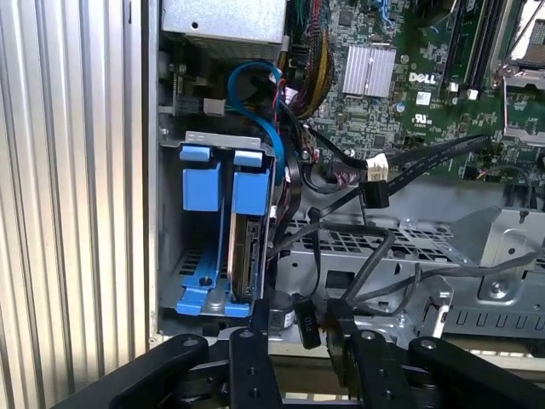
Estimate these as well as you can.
Q: What's the as-the-crow-flies distance from the point at 473,387 to the point at 140,225? Use meters.
A: about 0.348 metres
Q: Along the camera's optical axis, how much farther is the point at 134,160 than the point at 473,387? Use meters.
A: about 0.263 metres
Q: How far does the camera sit from the point at 427,297? Use meters.
A: about 0.254 metres
